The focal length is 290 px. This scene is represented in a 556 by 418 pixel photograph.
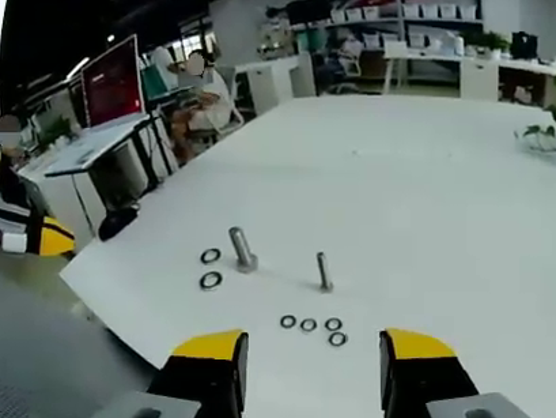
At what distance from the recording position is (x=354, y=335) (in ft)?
0.927

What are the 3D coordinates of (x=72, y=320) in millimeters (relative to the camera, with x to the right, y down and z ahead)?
(-371, 196, 388)

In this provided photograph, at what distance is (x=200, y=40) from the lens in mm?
4880

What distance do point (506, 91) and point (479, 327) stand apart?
3.959m

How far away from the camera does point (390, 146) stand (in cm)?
65.4

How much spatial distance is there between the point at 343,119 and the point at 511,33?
11.086ft

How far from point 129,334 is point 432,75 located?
523.9cm

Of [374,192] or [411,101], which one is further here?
[411,101]

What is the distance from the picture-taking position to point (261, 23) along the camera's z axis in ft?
16.161

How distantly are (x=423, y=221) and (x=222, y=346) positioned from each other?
1.314ft

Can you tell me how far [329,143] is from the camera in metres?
0.739

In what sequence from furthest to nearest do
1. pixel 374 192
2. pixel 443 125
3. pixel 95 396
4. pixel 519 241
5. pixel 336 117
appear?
pixel 336 117 > pixel 443 125 > pixel 374 192 > pixel 519 241 > pixel 95 396

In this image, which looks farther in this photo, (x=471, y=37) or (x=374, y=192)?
(x=471, y=37)

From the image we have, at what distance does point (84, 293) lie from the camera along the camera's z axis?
1.436 ft

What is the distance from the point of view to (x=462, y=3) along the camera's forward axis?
3174mm

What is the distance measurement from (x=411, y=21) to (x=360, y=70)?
1.451m

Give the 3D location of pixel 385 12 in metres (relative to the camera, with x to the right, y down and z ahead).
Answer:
(1.889, -3.614, 4.116)

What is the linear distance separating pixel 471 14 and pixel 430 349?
555.2cm

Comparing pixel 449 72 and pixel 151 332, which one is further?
pixel 449 72

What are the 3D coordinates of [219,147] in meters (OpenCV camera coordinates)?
(-0.191, -0.197, 0.906)

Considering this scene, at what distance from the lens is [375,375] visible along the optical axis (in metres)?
0.237

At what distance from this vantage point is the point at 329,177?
582mm

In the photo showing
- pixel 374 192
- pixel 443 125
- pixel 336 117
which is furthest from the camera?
pixel 336 117
